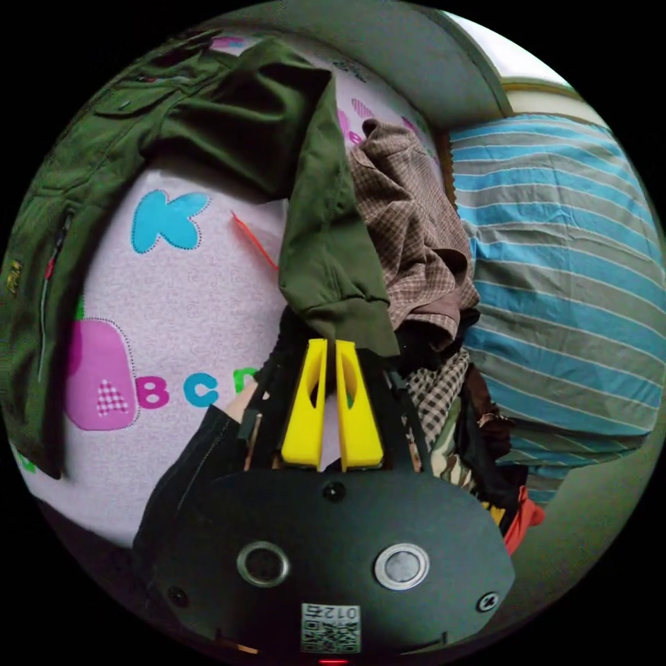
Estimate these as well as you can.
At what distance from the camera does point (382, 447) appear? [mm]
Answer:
61mm
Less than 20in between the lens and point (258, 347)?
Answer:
yes
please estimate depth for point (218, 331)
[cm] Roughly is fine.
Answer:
20cm
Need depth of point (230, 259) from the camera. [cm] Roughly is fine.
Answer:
20cm
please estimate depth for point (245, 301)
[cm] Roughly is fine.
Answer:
22cm
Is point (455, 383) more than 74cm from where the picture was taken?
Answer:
no
